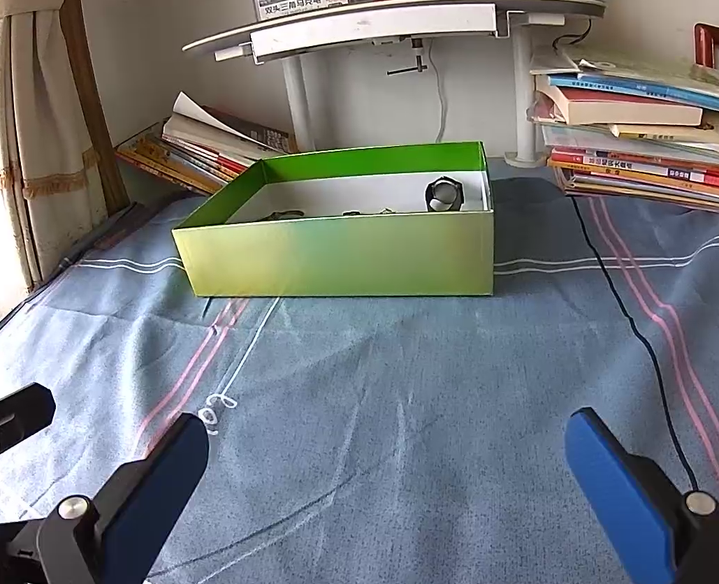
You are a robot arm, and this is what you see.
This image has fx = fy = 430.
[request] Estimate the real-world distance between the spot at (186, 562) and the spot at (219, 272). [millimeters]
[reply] 251 mm
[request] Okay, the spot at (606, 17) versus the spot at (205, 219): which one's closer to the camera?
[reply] The spot at (205, 219)
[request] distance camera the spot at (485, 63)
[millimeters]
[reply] 582 mm
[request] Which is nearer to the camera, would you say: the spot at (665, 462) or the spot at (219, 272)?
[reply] The spot at (665, 462)
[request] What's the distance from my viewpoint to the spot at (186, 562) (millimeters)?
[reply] 177 mm
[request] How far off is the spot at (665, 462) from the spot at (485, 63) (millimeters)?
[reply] 606 mm
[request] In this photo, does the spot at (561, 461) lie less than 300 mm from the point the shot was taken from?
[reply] Yes
